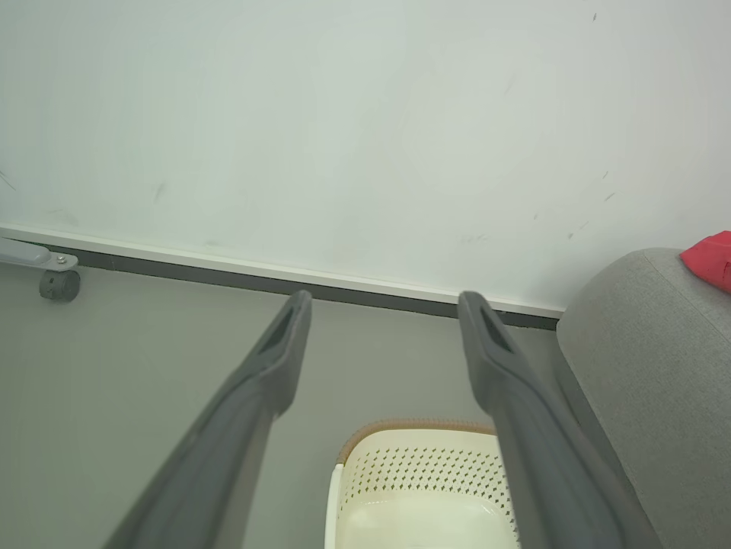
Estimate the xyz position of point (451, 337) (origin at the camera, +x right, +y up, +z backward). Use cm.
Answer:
(18.7, -13.6, -79.0)

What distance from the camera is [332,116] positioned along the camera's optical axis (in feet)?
1.903

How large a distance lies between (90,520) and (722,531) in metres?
0.729

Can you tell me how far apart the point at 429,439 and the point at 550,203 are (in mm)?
482

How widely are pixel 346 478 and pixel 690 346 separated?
0.472m

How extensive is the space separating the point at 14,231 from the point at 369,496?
0.755 m

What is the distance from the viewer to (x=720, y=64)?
1.766 feet

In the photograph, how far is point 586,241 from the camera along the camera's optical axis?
72.9 centimetres

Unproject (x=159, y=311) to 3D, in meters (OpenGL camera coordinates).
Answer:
(-0.375, -0.067, -0.683)

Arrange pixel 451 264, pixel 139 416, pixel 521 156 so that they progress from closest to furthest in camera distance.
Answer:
pixel 139 416 < pixel 521 156 < pixel 451 264

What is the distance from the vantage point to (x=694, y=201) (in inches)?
26.89

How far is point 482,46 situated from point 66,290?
0.772 metres

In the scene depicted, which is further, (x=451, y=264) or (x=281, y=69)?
(x=451, y=264)

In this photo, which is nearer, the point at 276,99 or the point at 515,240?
the point at 276,99

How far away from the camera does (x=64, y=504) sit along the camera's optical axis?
43.0 centimetres

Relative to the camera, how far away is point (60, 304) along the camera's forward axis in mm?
644

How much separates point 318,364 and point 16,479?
1.403ft

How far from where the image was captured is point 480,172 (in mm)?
639

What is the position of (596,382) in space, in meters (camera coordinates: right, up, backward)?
(0.376, -0.175, -0.570)

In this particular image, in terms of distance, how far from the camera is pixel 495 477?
0.508 m

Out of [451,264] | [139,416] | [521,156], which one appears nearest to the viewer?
[139,416]

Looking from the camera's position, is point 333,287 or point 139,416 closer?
point 139,416

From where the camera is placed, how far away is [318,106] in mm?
571
